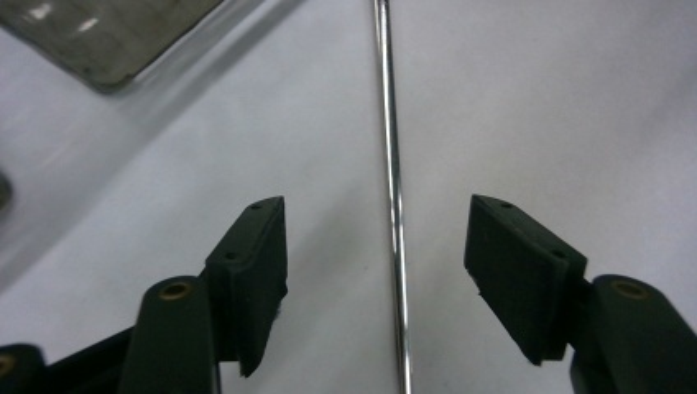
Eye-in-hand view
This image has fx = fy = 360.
What's the camera's distance to the surface at (x=125, y=104), in inches?
=> 5.7 inches from the camera.
Can you tell if the rod seen at (x=392, y=204) is more than 10 inches away from the camera?
=> no
For the log: distance between the rod seen at (x=392, y=204) and the surface at (x=446, y=230), in inches?
=> Just about 1.0 inches.
